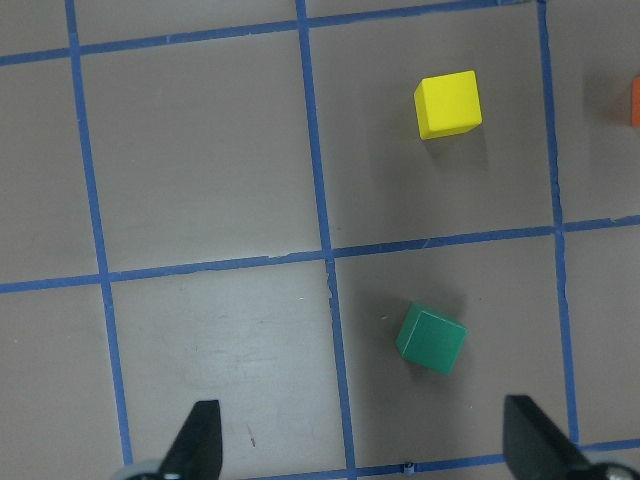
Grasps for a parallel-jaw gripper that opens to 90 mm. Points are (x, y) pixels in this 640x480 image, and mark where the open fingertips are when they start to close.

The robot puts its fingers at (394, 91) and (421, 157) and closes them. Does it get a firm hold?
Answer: No

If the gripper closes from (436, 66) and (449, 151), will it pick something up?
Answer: Yes

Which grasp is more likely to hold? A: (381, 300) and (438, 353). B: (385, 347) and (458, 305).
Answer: B

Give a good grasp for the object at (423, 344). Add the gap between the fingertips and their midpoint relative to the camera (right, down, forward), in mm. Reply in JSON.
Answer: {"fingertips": [[387, 323], [466, 348]], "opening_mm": 84, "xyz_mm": [106, 96, 470]}

